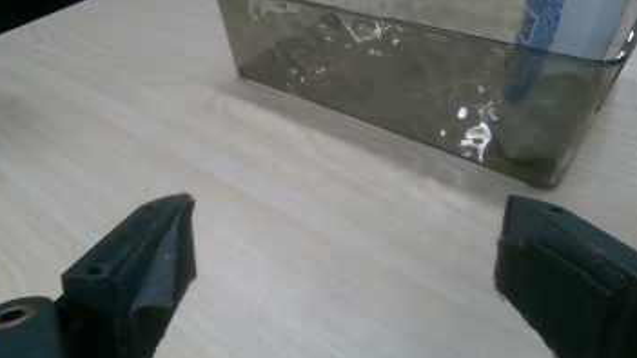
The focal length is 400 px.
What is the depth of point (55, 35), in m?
0.457
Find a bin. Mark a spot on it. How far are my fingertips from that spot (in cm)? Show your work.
Where the fingertips would meet: at (338, 217), depth ≈ 11.2 cm
Bin: at (396, 69), depth ≈ 22.5 cm
Ahead = object depth - fingertip depth = 22.5 - 11.2 = 11.3 cm
Right of the fingertips ≈ 4.2 cm
Down from the fingertips ≈ -7.6 cm
Straight-line distance = √(ahead² + right² + down²) = √(11.3² + 4.2² + (-7.6)²) = 14.3 cm
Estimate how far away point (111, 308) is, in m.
0.063
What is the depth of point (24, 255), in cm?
22.5
